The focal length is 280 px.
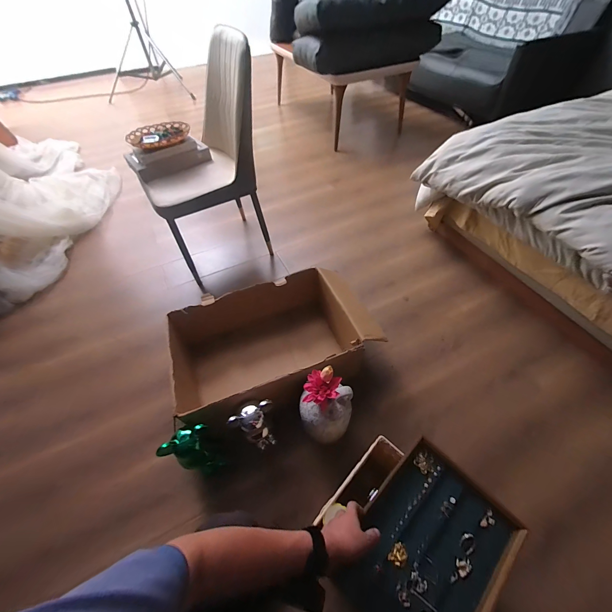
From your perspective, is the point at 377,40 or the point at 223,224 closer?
the point at 223,224

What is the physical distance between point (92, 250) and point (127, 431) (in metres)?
1.079

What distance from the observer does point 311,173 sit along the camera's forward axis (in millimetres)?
2081

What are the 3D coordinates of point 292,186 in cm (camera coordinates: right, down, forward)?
(-9.4, -85.8, 198.8)

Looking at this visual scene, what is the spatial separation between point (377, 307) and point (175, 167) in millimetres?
1060

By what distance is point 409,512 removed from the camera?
23.33 inches

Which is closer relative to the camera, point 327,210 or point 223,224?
point 223,224

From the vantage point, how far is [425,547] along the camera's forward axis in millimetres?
562

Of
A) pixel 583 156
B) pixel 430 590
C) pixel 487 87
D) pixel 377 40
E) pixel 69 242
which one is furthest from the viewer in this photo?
pixel 487 87

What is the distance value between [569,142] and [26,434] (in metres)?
2.254

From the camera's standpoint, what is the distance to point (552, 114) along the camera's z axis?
3.982ft

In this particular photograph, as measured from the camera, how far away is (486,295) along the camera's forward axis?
1.289 meters

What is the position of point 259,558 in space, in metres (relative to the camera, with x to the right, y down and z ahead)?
(-0.061, 0.335, 0.368)

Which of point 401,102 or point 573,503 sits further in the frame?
point 401,102

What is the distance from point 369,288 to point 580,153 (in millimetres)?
901

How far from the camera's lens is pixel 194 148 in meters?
1.191

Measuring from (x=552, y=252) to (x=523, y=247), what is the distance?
0.411ft

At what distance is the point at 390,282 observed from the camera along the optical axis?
1423 millimetres

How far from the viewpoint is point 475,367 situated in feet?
3.674

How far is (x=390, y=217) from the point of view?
174.5 cm

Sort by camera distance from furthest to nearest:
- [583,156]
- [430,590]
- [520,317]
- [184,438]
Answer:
1. [520,317]
2. [583,156]
3. [184,438]
4. [430,590]

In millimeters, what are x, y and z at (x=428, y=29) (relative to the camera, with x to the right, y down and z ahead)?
(826, -1858, 1864)

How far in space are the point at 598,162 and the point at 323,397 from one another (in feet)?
4.027
